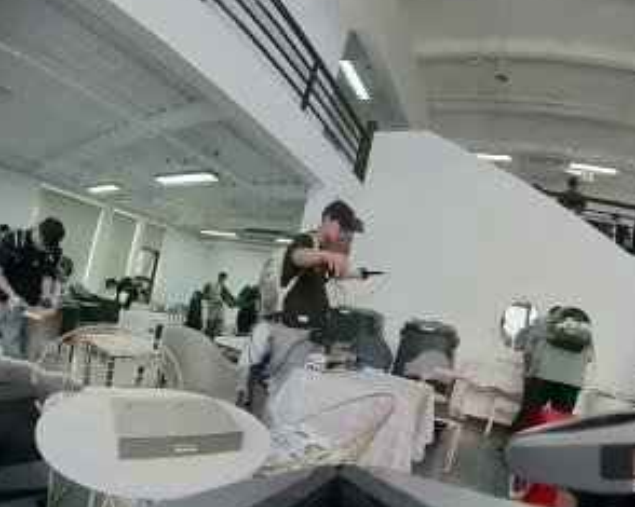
Operator: Find the distance between the surface at (x=595, y=484) and the surface at (x=191, y=78). Give it in meters.
Robot: 2.67 m.
Operator: Let me know the depth of the surface at (x=476, y=29). Give it in meters.
Robot: 4.99 m.
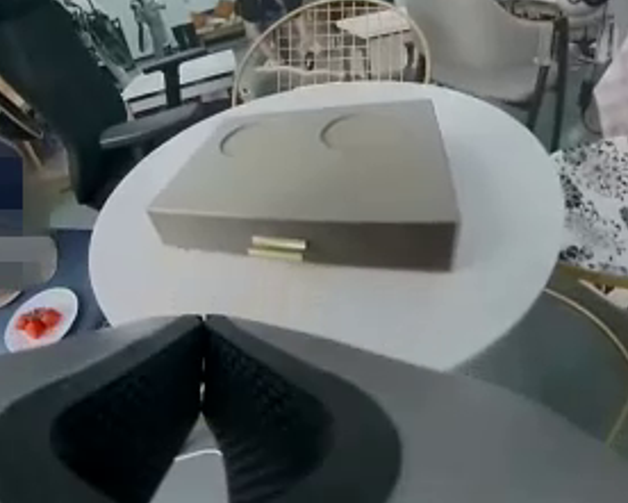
Operator: Find the distance between the surface at (x=399, y=274) and the surface at (x=508, y=285). Give it in meters.
Robot: 0.07 m.
Operator: Let me know the depth of the surface at (x=144, y=340). Give it in meters.
Robot: 0.09 m.
